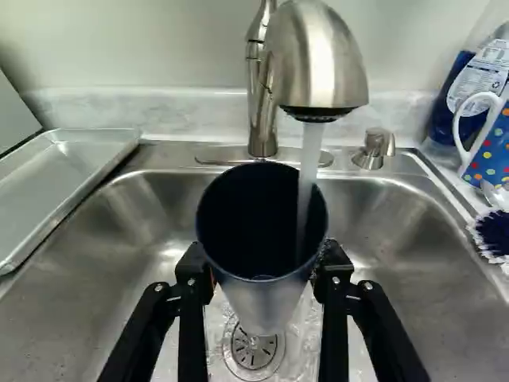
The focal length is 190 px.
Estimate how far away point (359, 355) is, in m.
0.312
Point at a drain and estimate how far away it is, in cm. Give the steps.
Position in the image: (253, 358)
Edge pixels: (223, 341), (280, 363)
Apparent span = √((280 - 223)² + (363 - 341)²) = 61 px
Real span ≈ 10.5 cm
Depth = focal length · real span / apparent span = 190 · 10.5 / 61 = 32.7 cm
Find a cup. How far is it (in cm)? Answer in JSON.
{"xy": [246, 215], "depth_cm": 16.7}
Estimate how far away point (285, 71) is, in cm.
10.0
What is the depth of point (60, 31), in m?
0.324
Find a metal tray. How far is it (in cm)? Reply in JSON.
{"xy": [48, 175], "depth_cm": 33.4}
